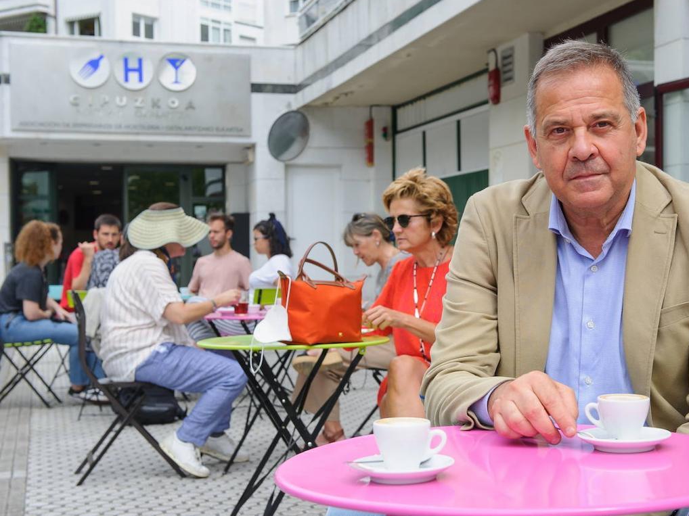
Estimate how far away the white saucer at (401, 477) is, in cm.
151.1
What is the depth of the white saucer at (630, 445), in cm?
170.2
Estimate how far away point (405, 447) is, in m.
1.543
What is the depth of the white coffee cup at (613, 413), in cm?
171.5
